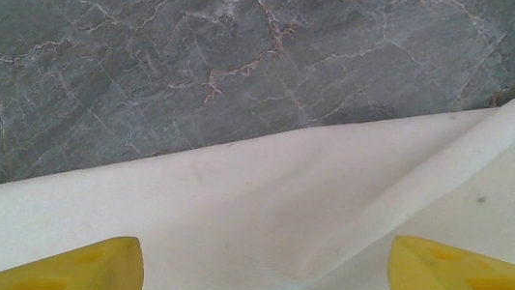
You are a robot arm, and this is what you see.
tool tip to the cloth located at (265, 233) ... 5.1 centimeters
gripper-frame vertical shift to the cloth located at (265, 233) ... down 3.2 centimeters
